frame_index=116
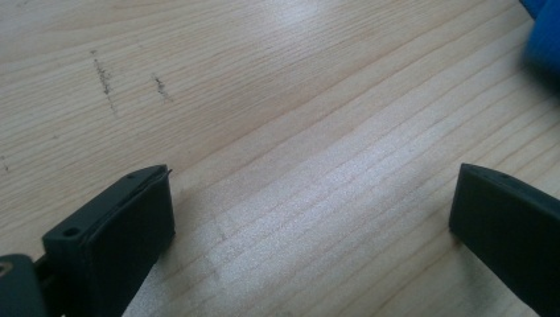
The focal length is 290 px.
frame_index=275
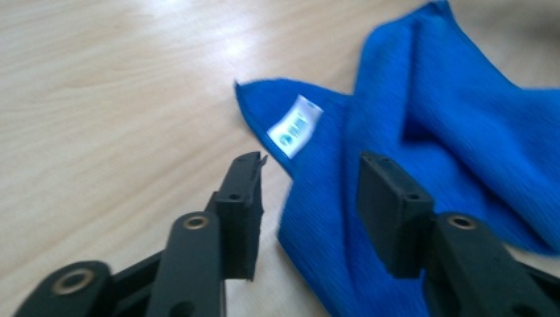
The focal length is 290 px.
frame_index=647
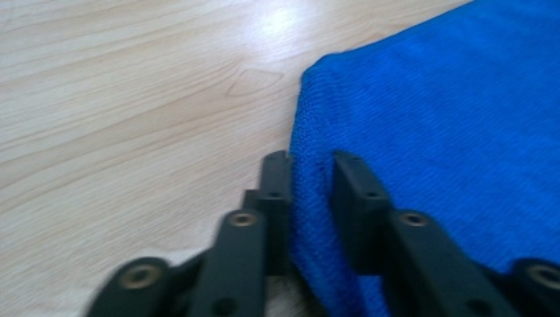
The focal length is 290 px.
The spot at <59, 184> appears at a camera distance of 0.11 m.
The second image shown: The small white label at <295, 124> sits 0.18 m from the camera.
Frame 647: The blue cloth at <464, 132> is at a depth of 0.13 m.
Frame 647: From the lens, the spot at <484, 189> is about 0.11 m away.
